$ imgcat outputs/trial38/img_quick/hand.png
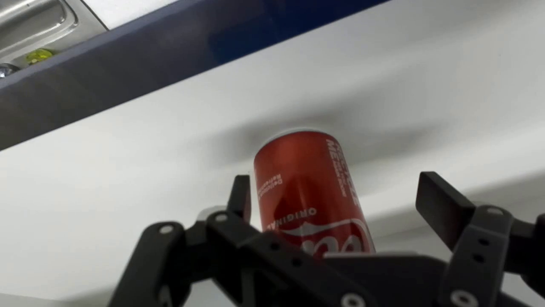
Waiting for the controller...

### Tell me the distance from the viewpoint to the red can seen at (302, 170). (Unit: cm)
16.3

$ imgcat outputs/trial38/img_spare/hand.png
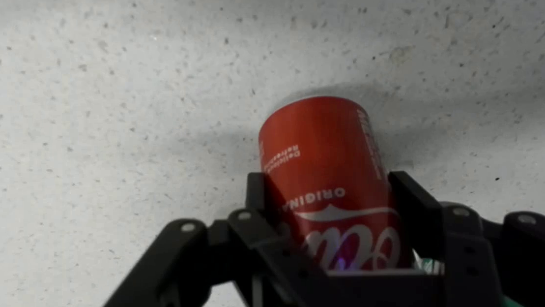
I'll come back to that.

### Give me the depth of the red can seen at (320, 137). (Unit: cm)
15.3

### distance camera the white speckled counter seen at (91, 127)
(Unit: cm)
17.8

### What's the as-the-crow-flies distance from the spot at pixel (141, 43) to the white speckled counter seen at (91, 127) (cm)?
5.5

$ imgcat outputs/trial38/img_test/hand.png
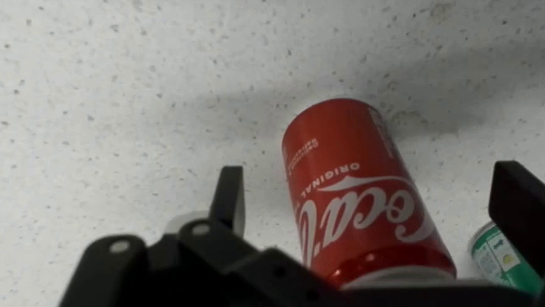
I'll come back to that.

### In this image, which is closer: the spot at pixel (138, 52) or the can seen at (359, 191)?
can seen at (359, 191)

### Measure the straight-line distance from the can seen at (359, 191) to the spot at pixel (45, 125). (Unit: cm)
15.3

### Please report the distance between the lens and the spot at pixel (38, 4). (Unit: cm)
18.4

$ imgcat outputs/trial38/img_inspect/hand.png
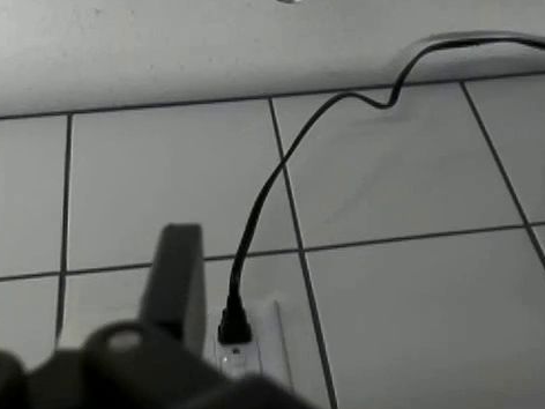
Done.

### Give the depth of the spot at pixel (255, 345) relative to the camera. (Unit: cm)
66.9

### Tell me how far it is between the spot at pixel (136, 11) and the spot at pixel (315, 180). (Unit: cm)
22.7

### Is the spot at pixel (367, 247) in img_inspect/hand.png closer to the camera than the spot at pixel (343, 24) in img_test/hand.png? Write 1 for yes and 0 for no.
0

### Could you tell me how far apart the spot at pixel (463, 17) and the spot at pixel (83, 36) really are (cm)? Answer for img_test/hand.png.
17.1

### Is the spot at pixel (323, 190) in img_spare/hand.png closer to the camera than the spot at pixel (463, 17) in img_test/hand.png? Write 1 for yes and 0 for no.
1

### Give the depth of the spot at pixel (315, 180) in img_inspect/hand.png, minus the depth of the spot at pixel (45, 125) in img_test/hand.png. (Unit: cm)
56.5

